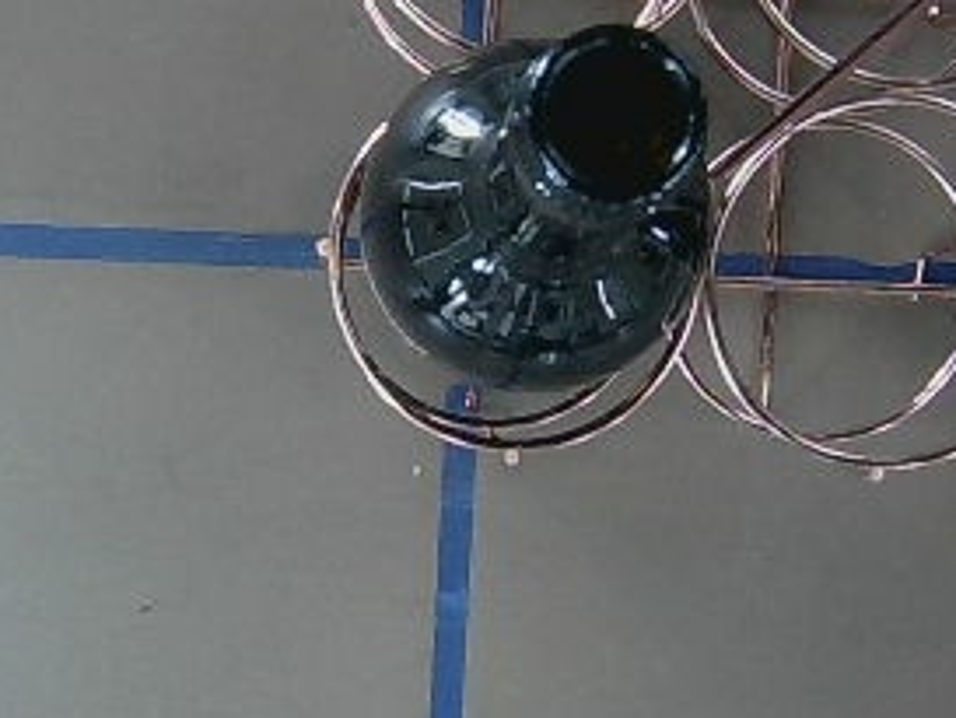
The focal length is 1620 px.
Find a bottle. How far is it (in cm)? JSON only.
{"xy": [576, 113], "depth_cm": 22.9}
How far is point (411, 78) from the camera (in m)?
0.48
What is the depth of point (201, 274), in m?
0.48
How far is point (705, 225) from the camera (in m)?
0.33
